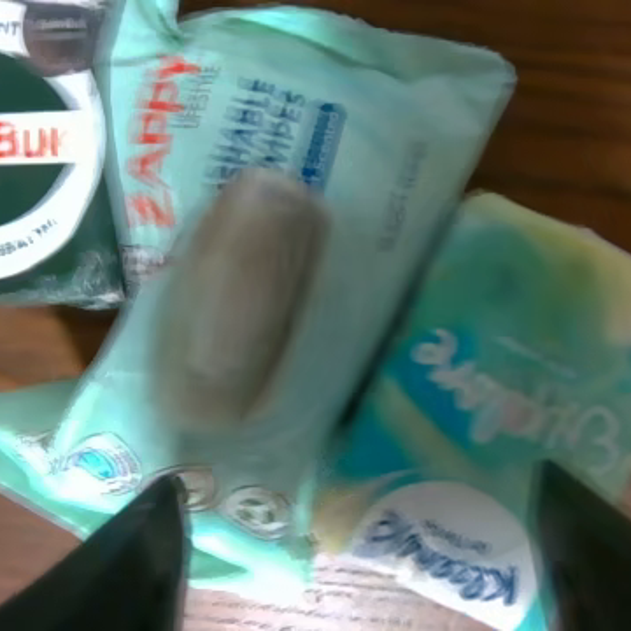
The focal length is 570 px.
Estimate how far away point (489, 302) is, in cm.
10.1
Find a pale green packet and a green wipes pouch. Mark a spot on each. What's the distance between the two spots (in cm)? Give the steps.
Pale green packet: pixel (335, 102), depth ≈ 9.8 cm
Green wipes pouch: pixel (553, 333), depth ≈ 10.1 cm
Difference across the image ≈ 5.6 cm
Depth difference = 10.1 − 9.8 = 0.3 cm
Distance = √(difference across the image² + depth difference²) = √(5.6² + 0.3²) = 5.6 cm
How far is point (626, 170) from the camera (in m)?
0.127
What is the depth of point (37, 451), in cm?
9.8
